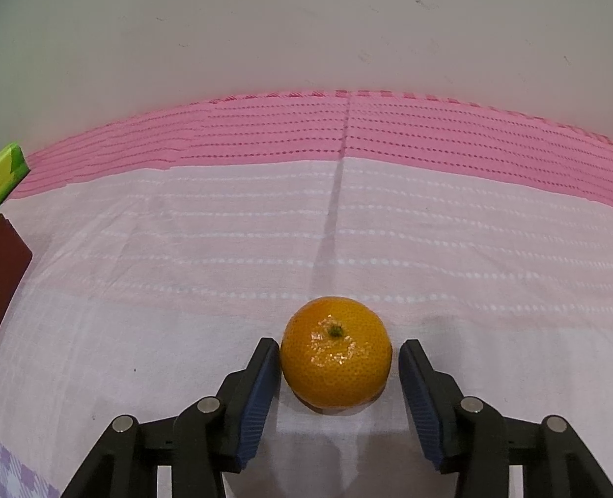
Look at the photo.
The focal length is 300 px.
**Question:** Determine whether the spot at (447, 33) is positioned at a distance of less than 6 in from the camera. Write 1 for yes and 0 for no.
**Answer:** 0

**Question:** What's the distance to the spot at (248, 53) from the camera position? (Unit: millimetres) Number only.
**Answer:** 287

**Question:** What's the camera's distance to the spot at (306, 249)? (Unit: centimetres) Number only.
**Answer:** 15.7

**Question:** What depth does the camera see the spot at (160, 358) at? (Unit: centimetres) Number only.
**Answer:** 12.0

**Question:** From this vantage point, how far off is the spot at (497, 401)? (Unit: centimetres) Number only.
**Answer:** 9.0

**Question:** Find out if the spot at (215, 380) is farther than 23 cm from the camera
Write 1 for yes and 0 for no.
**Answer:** 0

